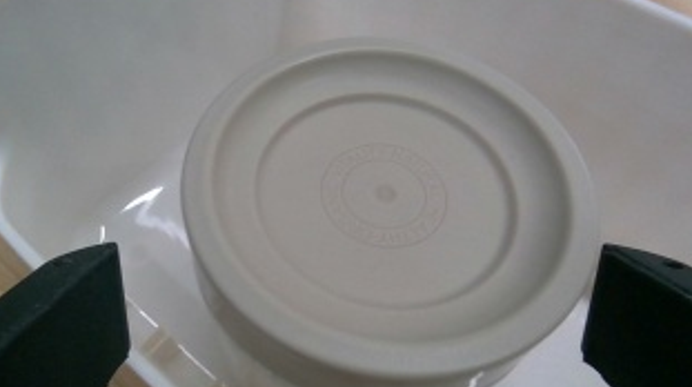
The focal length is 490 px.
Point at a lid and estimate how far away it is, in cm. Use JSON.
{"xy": [392, 212], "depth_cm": 9.6}
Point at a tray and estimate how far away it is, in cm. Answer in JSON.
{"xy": [96, 52], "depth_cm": 14.8}
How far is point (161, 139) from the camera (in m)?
0.19
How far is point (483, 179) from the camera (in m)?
0.10
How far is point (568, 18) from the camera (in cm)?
14.1
